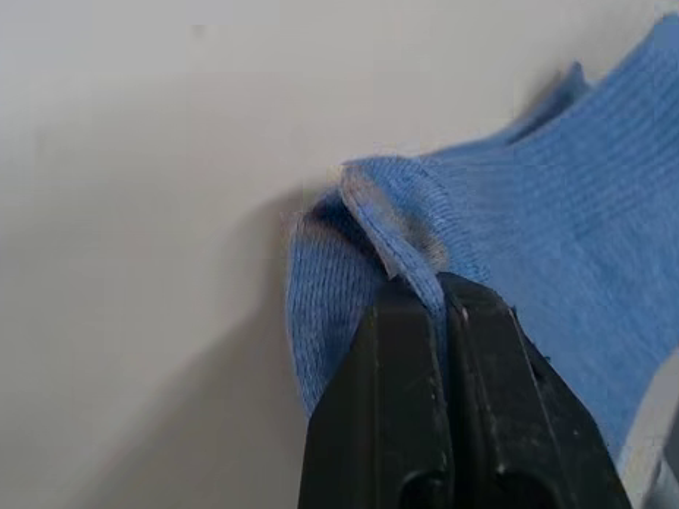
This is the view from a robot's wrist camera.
- Need to know the nearer one: the spot at pixel (130, 268) or the spot at pixel (243, 8).
- That would be the spot at pixel (130, 268).
- How far does the spot at pixel (312, 351) sit from the spot at pixel (130, 268)?
- About 3.5cm apart.
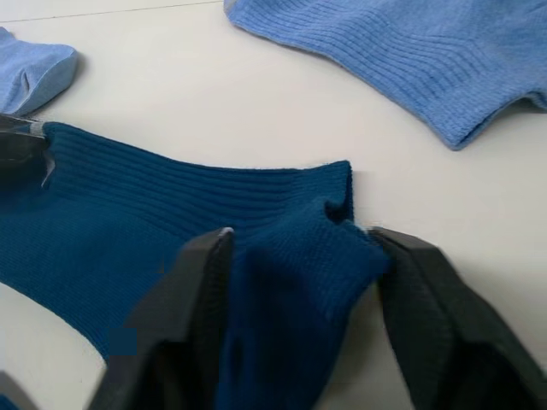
- Need to know the nearer one: the spot at pixel (508, 277) or the spot at pixel (69, 188).
- That would be the spot at pixel (508, 277).
- How far does the spot at pixel (69, 188) sit from the spot at pixel (397, 342)?
- About 14.5cm apart.
